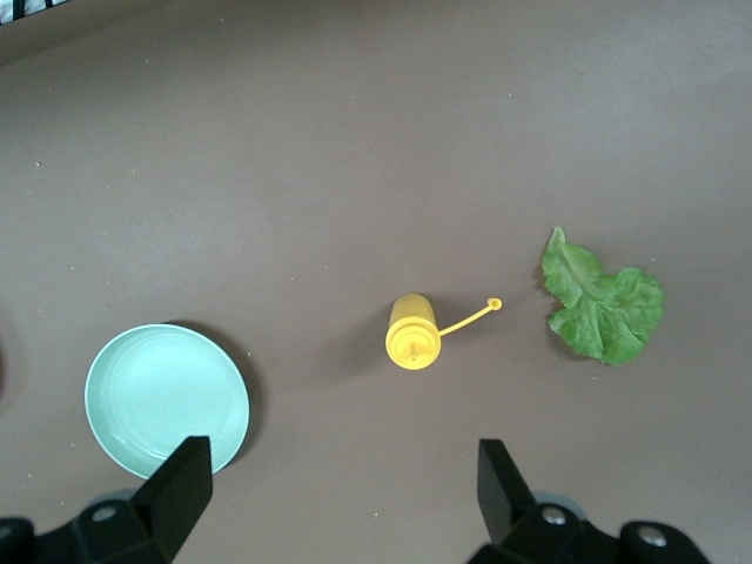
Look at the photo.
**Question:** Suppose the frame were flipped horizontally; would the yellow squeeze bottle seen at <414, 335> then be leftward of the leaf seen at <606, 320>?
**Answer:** no

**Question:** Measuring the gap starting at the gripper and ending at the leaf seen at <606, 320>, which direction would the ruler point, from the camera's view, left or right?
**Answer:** right

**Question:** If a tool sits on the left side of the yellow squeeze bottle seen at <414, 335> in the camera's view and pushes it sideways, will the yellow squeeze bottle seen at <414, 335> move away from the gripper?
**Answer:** yes

